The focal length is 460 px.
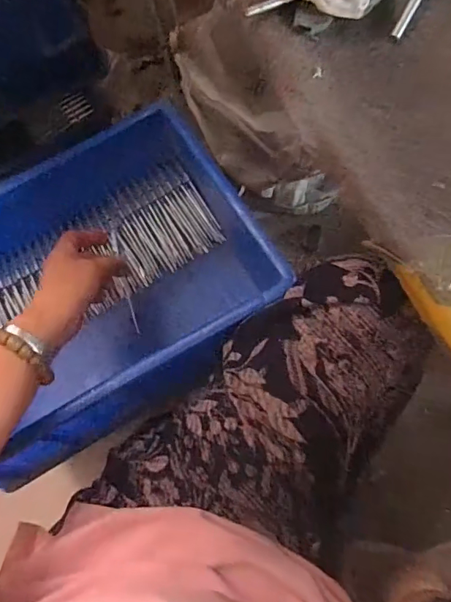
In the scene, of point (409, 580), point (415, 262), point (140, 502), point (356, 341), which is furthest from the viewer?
point (409, 580)

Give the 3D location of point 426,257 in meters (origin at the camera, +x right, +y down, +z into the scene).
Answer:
(0.128, -0.028, 0.292)

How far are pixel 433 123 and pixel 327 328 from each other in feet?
0.579

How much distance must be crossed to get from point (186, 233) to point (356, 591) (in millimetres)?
584

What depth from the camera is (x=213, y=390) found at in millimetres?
444

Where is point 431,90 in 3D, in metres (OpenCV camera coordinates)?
(0.151, -0.154, 0.320)

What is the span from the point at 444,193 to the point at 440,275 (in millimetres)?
60

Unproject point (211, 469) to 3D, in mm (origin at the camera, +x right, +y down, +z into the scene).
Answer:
(-12, 139, 407)

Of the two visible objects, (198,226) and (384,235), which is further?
(198,226)

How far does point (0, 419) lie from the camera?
393 millimetres

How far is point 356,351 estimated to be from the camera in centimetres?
38.0

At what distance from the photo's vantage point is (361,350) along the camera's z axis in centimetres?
37.9

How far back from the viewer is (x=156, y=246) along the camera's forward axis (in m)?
0.623

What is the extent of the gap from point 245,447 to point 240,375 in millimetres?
59

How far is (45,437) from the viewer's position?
0.467 m

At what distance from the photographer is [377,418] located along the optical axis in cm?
40.4

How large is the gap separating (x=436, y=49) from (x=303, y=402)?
11.61 inches

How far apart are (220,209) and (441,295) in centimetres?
37.7

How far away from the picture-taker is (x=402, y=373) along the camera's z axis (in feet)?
1.285

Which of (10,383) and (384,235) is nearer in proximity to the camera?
(384,235)

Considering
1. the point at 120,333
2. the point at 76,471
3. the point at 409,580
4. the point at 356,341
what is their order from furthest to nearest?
1. the point at 76,471
2. the point at 409,580
3. the point at 120,333
4. the point at 356,341

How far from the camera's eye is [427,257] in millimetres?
292

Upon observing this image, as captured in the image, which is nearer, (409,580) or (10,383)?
(10,383)
